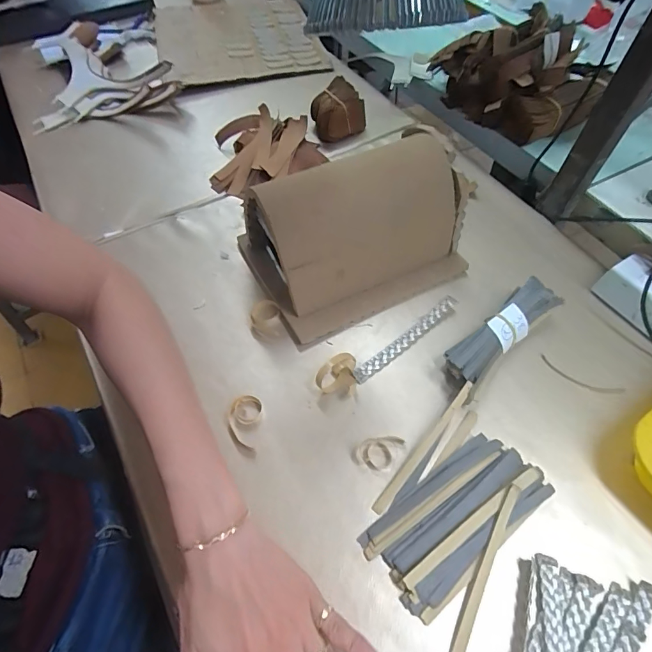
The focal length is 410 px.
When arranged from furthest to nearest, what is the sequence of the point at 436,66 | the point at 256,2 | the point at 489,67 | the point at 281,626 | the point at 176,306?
the point at 256,2 → the point at 436,66 → the point at 489,67 → the point at 176,306 → the point at 281,626

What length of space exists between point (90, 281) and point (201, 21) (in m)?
0.715

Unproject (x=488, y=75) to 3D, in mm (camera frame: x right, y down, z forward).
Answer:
(203, -313, 511)

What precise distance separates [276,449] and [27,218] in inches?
9.98

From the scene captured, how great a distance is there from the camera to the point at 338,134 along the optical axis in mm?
584

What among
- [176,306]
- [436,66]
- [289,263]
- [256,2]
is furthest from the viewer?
[256,2]

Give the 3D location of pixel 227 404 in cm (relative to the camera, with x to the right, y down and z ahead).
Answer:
(-9.0, 7.2, 37.3)

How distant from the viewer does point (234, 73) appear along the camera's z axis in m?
0.669

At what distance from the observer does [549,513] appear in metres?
0.321

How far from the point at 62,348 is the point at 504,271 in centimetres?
113.5

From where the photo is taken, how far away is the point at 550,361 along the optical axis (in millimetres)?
395

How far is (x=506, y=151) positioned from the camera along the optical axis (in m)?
0.560

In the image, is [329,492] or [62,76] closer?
[329,492]

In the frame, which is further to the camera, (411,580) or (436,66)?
(436,66)

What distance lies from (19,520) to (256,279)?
0.291 metres

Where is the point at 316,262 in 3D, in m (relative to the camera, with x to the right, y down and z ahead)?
(-0.009, -0.059, 0.379)

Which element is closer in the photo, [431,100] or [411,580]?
[411,580]

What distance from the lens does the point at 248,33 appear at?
733 millimetres

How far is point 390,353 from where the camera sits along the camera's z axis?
0.400 m

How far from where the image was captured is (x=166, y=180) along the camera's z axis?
554mm

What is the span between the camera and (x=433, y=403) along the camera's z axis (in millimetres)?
375

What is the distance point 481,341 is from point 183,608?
30.5 cm

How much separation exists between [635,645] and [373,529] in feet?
0.600
